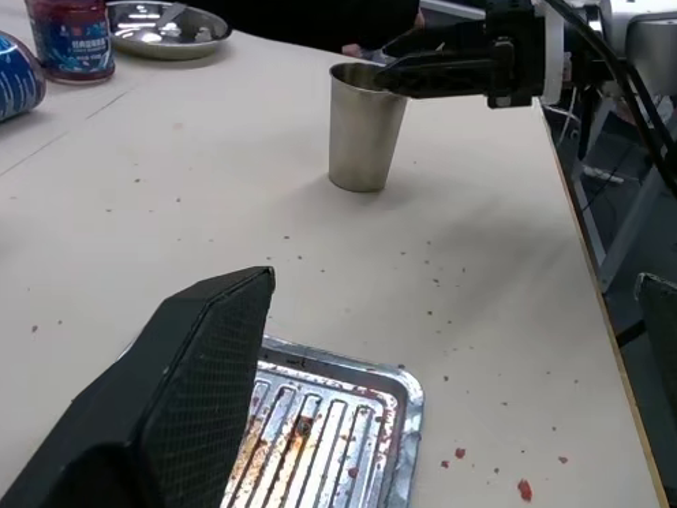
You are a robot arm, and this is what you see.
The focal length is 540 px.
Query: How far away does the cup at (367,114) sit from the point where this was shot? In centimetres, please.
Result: around 38.1cm
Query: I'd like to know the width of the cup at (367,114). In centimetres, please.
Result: around 5.0cm
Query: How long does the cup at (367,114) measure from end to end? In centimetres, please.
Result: around 10.0cm
